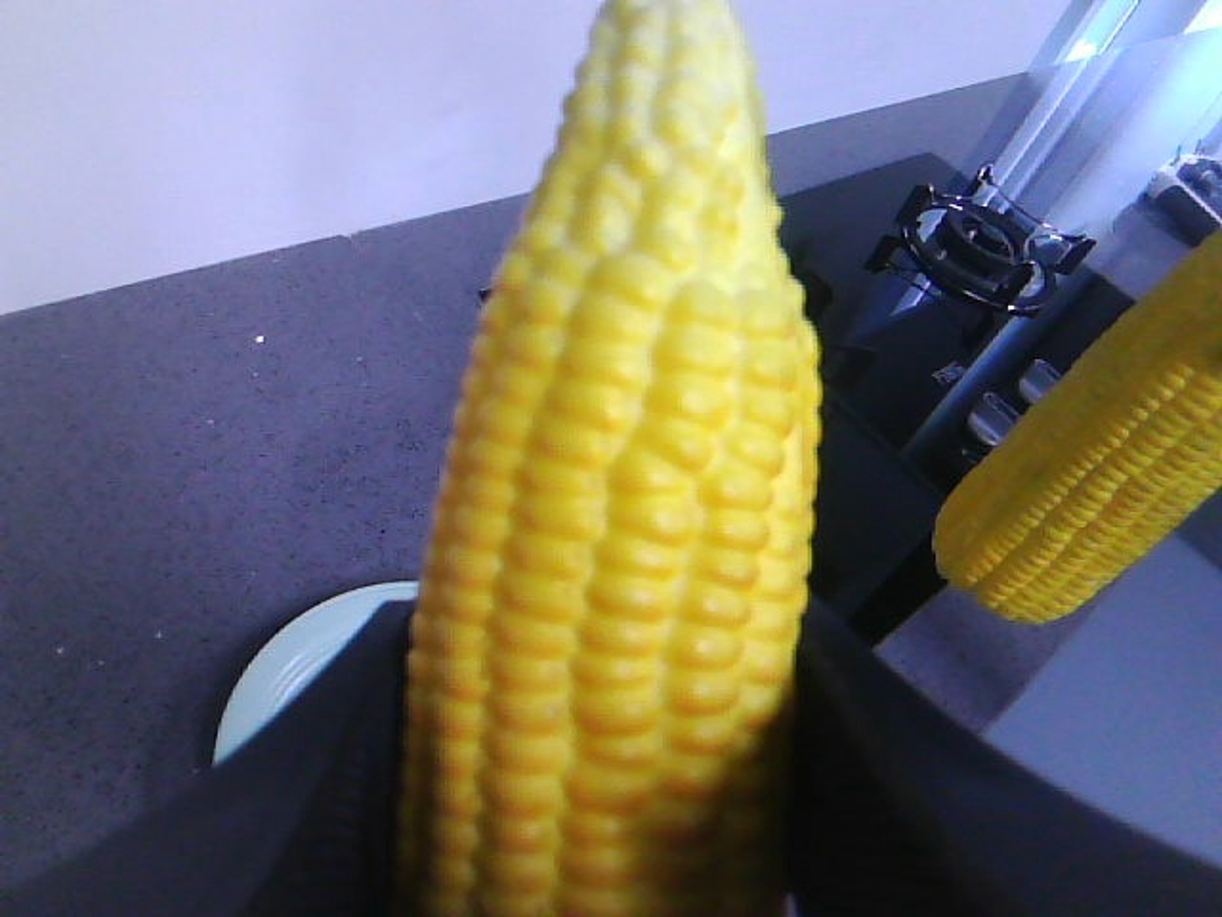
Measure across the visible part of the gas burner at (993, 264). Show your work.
Actual span ~ 17.7 cm
Opposite edges: (907, 201), (1043, 300)
Apparent span = sqrt((1043 - 907)**2 + (300 - 201)**2) = 168 px
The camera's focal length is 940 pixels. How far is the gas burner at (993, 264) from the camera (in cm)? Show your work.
Depth = focal length * actual span / apparent span = 940 * 17.7 / 168 = 99.0 cm
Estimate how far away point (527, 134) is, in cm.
83.4
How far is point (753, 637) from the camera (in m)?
0.094
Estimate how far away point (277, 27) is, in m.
0.608
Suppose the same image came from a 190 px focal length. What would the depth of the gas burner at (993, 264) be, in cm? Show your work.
Depth = focal length * actual span / apparent span = 190 * 17.7 / 168 = 20.0 cm
